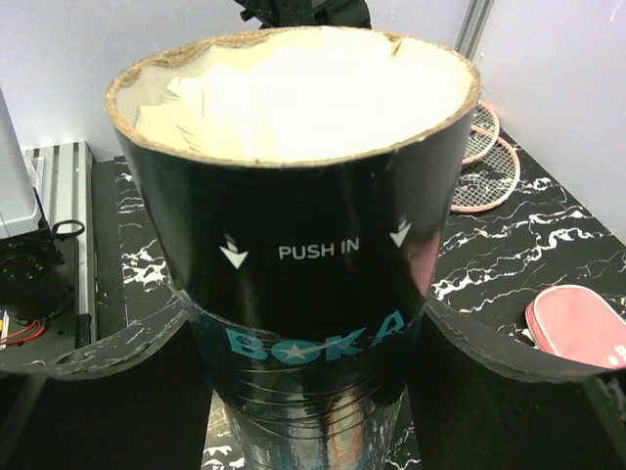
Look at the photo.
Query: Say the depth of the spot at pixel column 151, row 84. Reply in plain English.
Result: The estimated depth of the spot at pixel column 151, row 84 from the camera is 0.077 m.
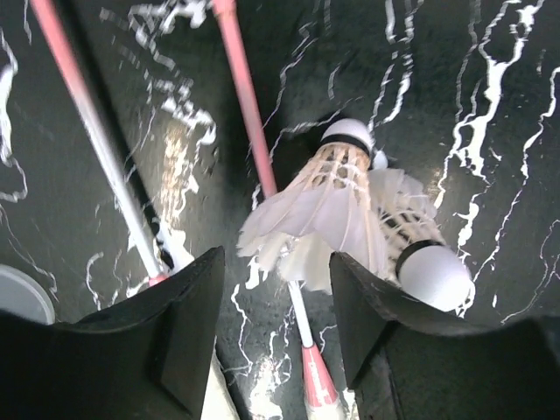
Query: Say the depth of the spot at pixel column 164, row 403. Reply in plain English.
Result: The estimated depth of the spot at pixel column 164, row 403 from the camera is 0.079 m.
